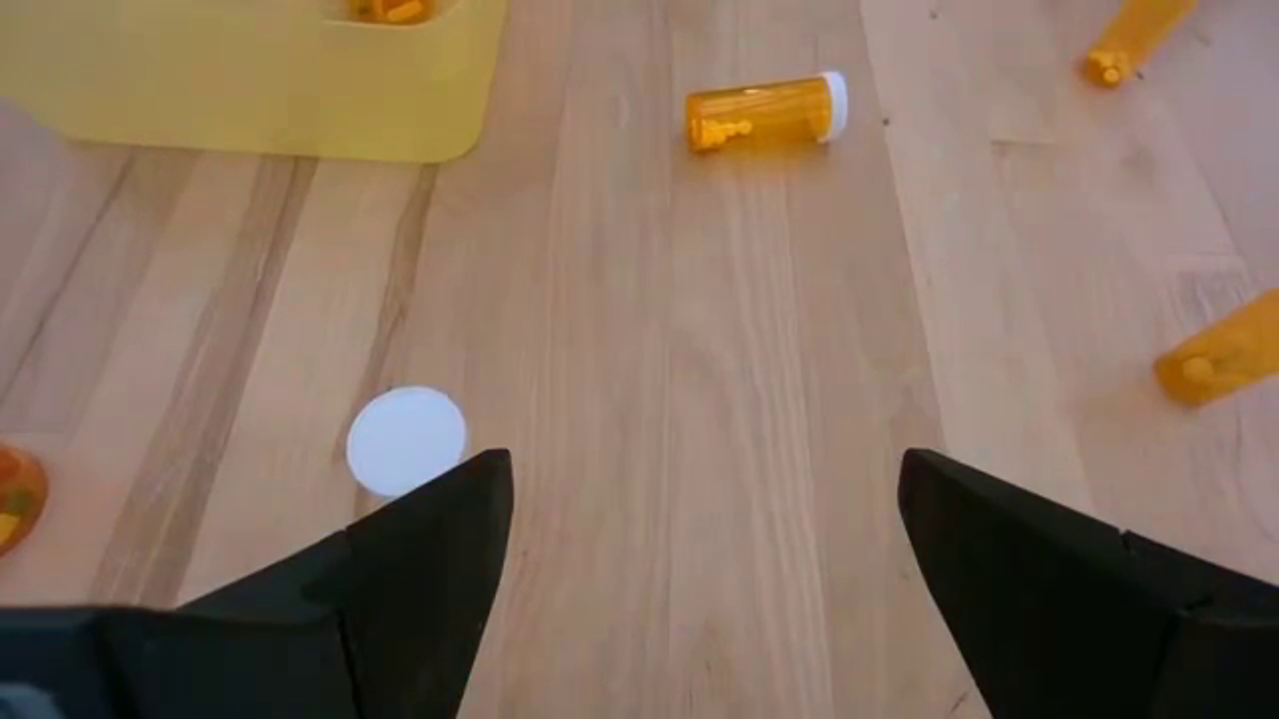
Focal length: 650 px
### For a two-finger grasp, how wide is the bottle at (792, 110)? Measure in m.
0.022 m.

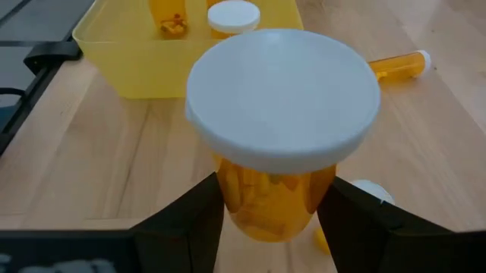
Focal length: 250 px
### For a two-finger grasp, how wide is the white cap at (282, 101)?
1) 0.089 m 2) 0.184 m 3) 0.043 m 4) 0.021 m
3) 0.043 m

